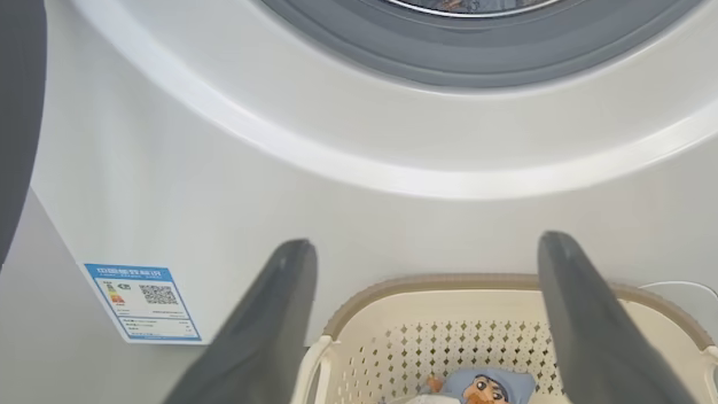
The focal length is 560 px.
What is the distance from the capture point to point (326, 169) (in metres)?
0.384

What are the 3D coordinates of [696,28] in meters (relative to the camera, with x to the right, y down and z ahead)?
(0.199, -0.103, 0.304)

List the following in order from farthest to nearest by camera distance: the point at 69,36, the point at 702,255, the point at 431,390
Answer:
the point at 431,390 > the point at 702,255 > the point at 69,36

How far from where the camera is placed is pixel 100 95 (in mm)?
357

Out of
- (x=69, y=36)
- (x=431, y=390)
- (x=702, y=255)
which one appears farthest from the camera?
(x=431, y=390)

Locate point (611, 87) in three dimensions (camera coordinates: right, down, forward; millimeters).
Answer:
(160, -72, 336)

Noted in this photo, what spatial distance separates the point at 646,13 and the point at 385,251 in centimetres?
24.3

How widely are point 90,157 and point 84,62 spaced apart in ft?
0.243

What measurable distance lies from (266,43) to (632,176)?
0.251 m

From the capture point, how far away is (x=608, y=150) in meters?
0.362

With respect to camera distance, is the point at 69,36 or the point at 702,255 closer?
the point at 69,36

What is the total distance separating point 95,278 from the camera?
485 mm

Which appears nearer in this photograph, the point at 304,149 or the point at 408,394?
the point at 304,149

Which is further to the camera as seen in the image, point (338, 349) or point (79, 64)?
point (338, 349)

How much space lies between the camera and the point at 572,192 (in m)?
0.372

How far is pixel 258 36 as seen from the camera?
1.119 feet

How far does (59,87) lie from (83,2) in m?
0.060

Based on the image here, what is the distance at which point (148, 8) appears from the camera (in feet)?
1.098

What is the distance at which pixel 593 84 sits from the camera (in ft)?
1.104

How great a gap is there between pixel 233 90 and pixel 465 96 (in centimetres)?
14.6

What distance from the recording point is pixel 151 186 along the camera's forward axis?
405mm

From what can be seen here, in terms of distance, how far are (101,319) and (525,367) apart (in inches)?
16.55

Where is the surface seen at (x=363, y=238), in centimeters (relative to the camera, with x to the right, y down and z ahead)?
(0.4, 2.7, 42.3)
